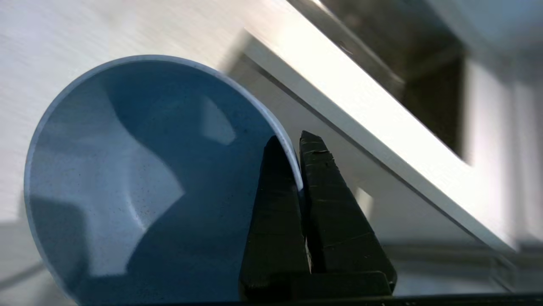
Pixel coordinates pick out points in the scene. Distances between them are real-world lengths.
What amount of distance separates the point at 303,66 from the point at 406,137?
0.240 meters

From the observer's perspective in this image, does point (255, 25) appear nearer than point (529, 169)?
Yes

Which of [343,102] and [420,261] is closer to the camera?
[343,102]

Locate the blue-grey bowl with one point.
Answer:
(140,178)

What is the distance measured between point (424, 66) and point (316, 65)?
0.547m

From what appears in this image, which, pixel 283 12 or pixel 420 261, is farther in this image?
pixel 420 261

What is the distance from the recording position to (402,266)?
2.590ft

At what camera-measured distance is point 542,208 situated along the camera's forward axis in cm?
54.3

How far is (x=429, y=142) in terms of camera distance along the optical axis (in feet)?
1.754

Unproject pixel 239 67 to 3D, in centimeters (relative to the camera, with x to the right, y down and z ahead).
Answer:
(-4.7, -13.8, 41.8)

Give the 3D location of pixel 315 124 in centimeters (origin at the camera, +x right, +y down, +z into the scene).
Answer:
(8.0, -6.0, 48.7)

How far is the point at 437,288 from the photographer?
70.1cm

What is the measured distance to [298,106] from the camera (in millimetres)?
471

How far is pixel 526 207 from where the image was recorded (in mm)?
560

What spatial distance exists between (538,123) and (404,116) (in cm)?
39.8

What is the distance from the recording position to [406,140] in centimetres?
50.9

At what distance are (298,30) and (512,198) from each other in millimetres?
571

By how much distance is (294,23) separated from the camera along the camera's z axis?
16.60 inches
